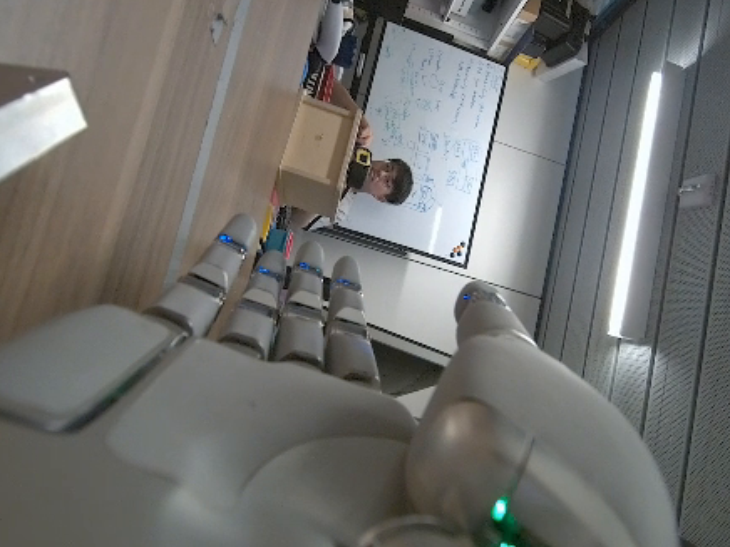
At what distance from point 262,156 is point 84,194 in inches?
10.98

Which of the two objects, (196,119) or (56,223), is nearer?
(56,223)

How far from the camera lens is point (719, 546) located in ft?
3.83

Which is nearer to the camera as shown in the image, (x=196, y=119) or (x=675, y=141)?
(x=196, y=119)

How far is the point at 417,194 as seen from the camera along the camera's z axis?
2076mm

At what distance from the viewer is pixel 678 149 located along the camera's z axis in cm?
166.0

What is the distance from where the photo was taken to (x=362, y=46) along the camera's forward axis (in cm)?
212.3

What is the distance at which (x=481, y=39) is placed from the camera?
2.24 metres

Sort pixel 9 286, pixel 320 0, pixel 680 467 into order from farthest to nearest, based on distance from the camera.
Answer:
pixel 680 467 → pixel 320 0 → pixel 9 286

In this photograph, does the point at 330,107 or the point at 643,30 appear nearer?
the point at 330,107

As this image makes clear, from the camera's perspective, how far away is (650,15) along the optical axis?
2.03 meters

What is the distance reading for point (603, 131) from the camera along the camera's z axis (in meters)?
2.18

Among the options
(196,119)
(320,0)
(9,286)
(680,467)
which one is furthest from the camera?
(680,467)

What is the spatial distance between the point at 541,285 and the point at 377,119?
1.41 m

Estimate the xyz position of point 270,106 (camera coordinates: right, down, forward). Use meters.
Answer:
(-0.100, -0.165, 0.399)

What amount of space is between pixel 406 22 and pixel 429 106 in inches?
18.46

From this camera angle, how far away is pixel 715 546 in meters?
1.18

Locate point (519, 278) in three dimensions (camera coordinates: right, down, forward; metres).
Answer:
(0.999, 0.030, 2.354)

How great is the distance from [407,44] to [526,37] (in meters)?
0.69

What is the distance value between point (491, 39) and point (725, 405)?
204.1 cm

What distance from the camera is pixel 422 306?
2.21m

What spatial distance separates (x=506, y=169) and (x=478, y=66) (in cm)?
60.4

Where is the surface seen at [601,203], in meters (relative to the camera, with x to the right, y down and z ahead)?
(1.345, -0.368, 2.062)
